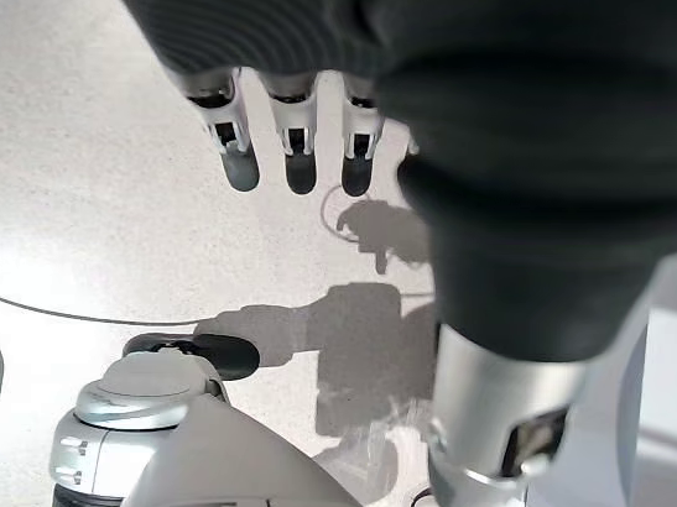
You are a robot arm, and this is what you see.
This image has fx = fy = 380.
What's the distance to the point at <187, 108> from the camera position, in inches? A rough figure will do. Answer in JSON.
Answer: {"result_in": 26}
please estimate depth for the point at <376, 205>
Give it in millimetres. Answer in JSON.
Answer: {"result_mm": 785}
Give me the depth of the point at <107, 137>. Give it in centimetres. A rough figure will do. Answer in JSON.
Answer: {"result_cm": 60}
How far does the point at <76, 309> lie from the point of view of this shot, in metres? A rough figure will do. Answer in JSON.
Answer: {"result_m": 0.54}
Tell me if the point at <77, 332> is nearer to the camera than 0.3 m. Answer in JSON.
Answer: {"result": false}
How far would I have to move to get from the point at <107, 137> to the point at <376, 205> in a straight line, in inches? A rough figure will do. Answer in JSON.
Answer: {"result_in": 19}
